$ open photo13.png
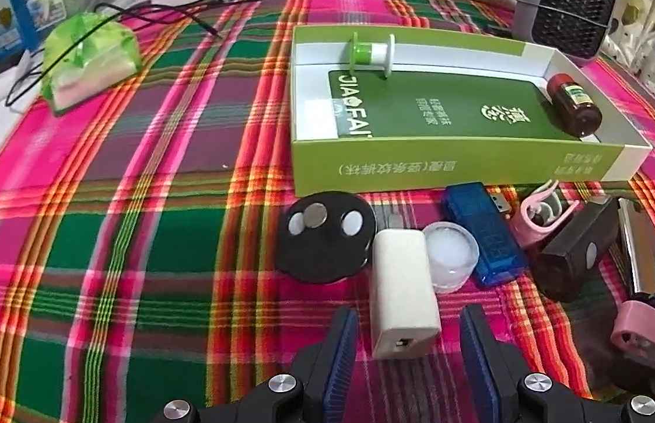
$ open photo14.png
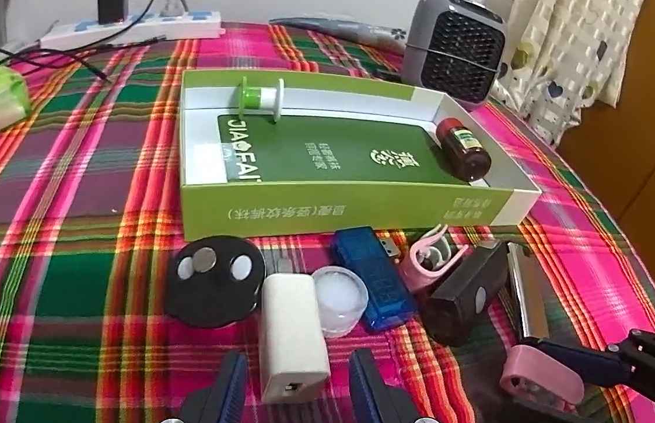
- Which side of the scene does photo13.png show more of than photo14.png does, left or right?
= left
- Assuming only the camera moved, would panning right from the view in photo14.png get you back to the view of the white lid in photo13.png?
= no
